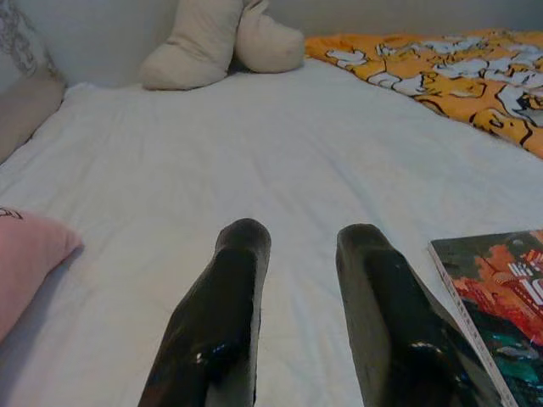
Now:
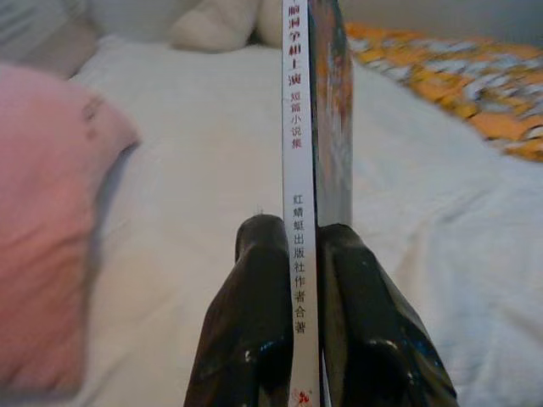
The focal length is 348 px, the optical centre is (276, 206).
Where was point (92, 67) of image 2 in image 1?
[46, 130]
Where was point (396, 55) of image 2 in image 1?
[400, 64]
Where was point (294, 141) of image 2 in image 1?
moved
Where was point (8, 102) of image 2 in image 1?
out of view
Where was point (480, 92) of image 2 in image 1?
[523, 100]
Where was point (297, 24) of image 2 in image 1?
moved
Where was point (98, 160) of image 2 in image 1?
out of view
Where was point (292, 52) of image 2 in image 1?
moved
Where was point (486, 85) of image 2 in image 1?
[524, 87]
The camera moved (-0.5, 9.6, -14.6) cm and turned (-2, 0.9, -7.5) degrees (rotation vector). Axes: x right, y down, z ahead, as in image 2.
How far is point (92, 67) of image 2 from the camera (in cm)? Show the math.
Match in image 1: (46, 130)
Lens distortion: small
Corrected for the turn = (46, 130) rotated by (2, -0.9, 7.5) degrees = (49, 86)
Parallax in x = 49 - 92 = -43 px
Pixels from centre = 49 - 276 = -227 px
Depth = (focal length · move right - pixels from centre · move ahead) / parallax = (348 · (-0.5) - (-227) · (-14.6)) / (-43) = (-174 - 3314.2) / (-43) = -3488.2 / (-43) = 81.1 cm
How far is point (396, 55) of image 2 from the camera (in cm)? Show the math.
Match in image 1: (400, 64)
Lens distortion: small
Corrected for the turn = (400, 64) rotated by (2, -0.9, 7.5) degrees = (414, 68)
Parallax in x = 414 - 396 = 18 px
Pixels from centre = 414 - 276 = 138 px
Depth = (focal length · move right - pixels from centre · move ahead) / parallax = (348 · (-0.5) - 138 · (-14.6)) / 18 = (-174 - (-2014.8)) / 18 = 1840.8 / 18 = 102.3 cm
